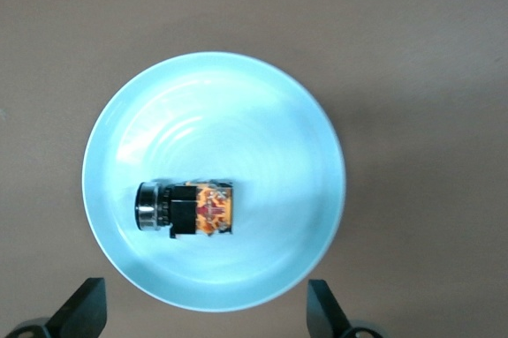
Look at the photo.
Report the depth value at the light blue plate. Answer: 24.6 cm
Do you know how wide the light blue plate is? Answer: 18.4 cm
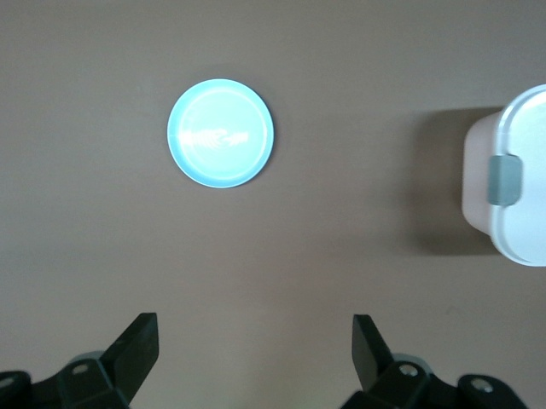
Report the depth value at the light blue plate. Answer: 57.8 cm
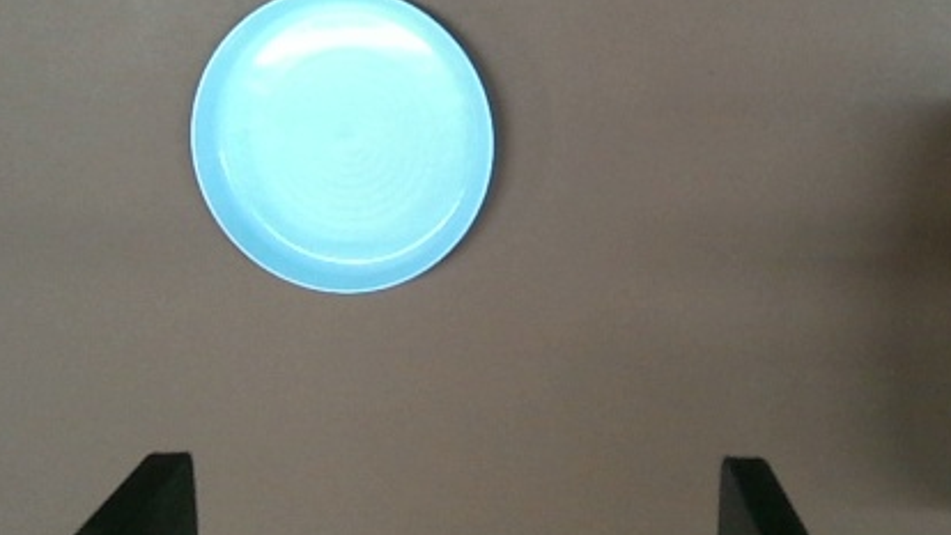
Report the depth value at the light blue plate. Answer: 54.4 cm
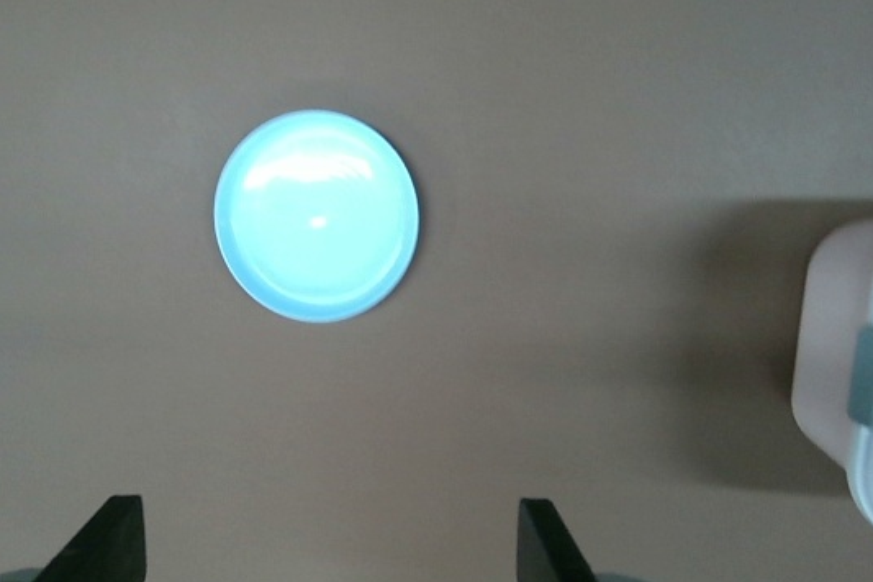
Report the depth value at the light blue plate. Answer: 57.2 cm
